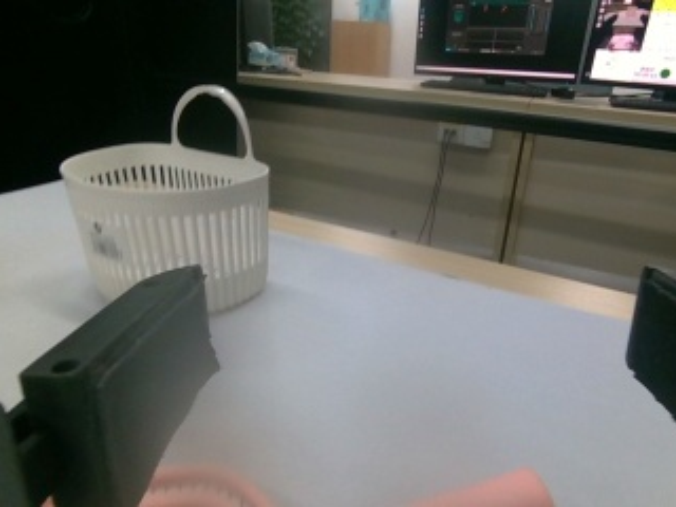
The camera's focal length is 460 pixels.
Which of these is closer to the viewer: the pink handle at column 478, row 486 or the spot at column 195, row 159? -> From the camera's viewpoint, the closer of the pink handle at column 478, row 486 and the spot at column 195, row 159 is the pink handle at column 478, row 486.
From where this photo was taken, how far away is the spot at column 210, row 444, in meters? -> Seen from the camera, the spot at column 210, row 444 lies at a depth of 0.243 m.
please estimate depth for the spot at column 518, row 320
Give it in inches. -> Measured from the camera, the spot at column 518, row 320 is 13.8 in away.
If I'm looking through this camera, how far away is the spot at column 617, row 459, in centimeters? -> The estimated depth of the spot at column 617, row 459 from the camera is 22.7 cm.
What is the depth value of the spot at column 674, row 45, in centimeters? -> The z-distance from the camera to the spot at column 674, row 45 is 130.1 cm.
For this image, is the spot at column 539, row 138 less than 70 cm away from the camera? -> No
